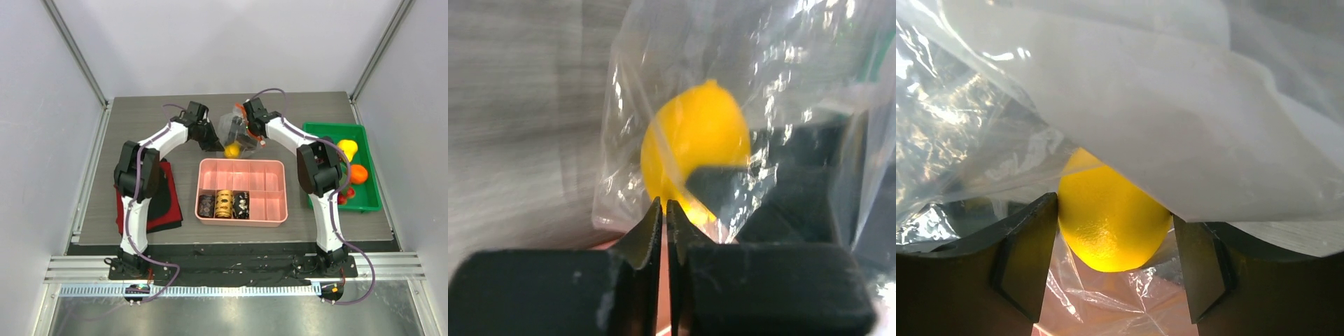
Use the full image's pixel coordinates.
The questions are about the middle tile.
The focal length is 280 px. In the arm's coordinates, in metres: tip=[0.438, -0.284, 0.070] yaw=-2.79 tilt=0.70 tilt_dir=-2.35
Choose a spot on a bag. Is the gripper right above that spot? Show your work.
Bag: pixel (623, 175)
Spot straight below the gripper: (651, 190)
Gap right in the image ≈ 0.000 m
Gap up in the image ≈ -0.009 m, ignoring height (the point only appears above the landing spot because of the viewpoint)
Image right, in the arm's axes = (cos(yaw), sin(yaw)) = (cos(-2.79), sin(-2.79)) = (-0.939, -0.344)
Image up, in the arm's axes = (-sin(yaw), cos(yaw)) = (0.344, -0.939)
Move = gap right × image right + gap up × image up = 0.000 × (-0.939, -0.344) + (-0.009) × (0.344, -0.939) = (-0.003, 0.008) m
Goal = tip + move = (0.438, -0.284) + (-0.003, 0.008) = (0.435, -0.276) m
Length of the move = √((-0.003)² + 0.008²) = 0.009 m
Lined up (within 0.02 m)? 0.009 < 0.02, so yes
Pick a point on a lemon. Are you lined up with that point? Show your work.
Lemon: pixel (693, 140)
Spot straight below the gripper: (651, 190)
Gap right in the image ≈ 0.023 m
Gap up in the image ≈ 0.028 m
Image right, in the arm's axes = (cos(yaw), sin(yaw)) = (cos(-2.79), sin(-2.79)) = (-0.939, -0.344)
Image up, in the arm's axes = (-sin(yaw), cos(yaw)) = (0.344, -0.939)
Move = gap right × image right + gap up × image up = 0.023 × (-0.939, -0.344) + 0.028 × (0.344, -0.939) = (-0.012, -0.034) m
Goal = tip + move = (0.438, -0.284) + (-0.012, -0.034) = (0.426, -0.318) m
Length of the move = √((-0.012)² + (-0.034)²) = 0.036 m
Lined up (within 0.02 m)? 0.036 ≥ 0.02, so no
